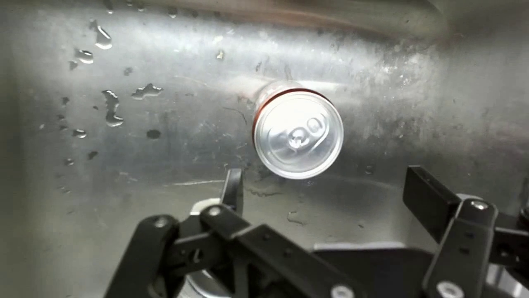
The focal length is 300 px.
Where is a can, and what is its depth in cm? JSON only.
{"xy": [298, 124], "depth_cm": 17.9}
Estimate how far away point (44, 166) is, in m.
0.283
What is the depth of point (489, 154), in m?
0.208
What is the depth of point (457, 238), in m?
0.088
